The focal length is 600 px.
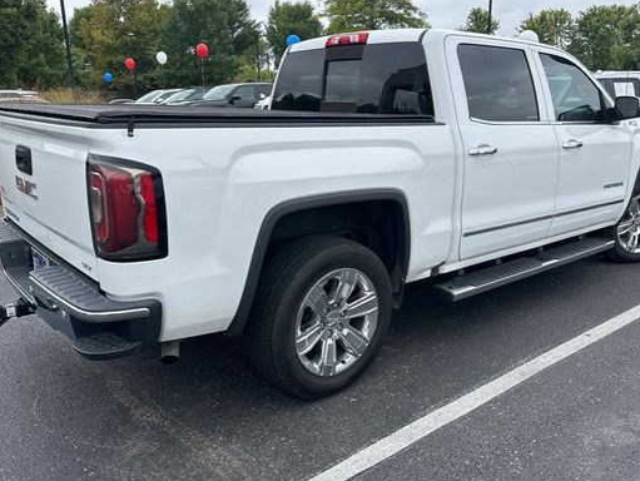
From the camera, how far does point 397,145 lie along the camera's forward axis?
327cm

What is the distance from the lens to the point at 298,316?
3.04m

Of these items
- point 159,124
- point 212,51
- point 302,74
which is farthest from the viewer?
point 212,51

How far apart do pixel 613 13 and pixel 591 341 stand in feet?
147

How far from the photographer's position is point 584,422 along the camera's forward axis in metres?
3.06

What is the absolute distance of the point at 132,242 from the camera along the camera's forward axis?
8.15 feet

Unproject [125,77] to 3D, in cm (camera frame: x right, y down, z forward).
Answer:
(-1464, -1233, 4548)

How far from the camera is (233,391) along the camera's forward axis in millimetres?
3427

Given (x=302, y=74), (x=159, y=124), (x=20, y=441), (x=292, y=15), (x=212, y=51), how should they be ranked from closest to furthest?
(x=159, y=124)
(x=20, y=441)
(x=302, y=74)
(x=212, y=51)
(x=292, y=15)

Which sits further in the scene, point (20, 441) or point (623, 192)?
point (623, 192)

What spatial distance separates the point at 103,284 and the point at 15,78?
31.2 m

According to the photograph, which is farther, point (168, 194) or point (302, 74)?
point (302, 74)

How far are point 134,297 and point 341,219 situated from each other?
1.28 meters

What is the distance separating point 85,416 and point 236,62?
51998 millimetres

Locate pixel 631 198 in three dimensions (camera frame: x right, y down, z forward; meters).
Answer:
(2.76, -0.37, 5.34)

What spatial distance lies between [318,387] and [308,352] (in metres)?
0.19

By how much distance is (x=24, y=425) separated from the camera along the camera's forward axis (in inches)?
123

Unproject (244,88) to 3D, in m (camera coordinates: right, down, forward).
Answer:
(-2.22, -4.50, 17.81)

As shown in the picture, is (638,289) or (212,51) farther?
(212,51)

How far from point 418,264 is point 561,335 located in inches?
51.3

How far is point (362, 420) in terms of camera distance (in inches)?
123

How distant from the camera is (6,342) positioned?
4.08 meters

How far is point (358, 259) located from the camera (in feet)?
10.5
